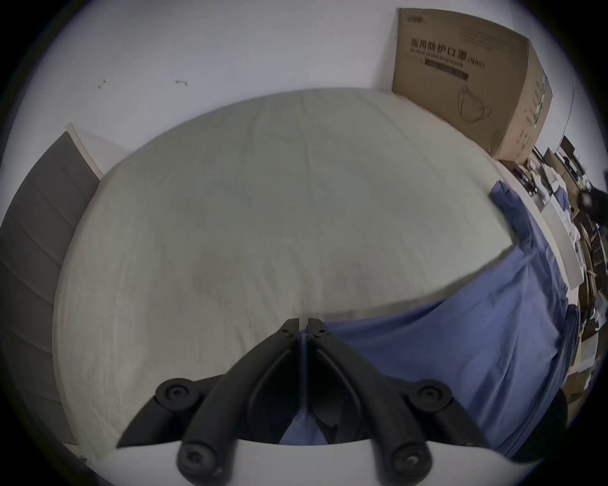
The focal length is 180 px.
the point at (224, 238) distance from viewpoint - 18.8 centimetres.
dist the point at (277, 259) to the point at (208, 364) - 12.0 centimetres.
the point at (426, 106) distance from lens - 48.0 centimetres.
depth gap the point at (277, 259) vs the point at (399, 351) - 5.5 centimetres.
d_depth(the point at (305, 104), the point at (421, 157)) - 15.8 centimetres.
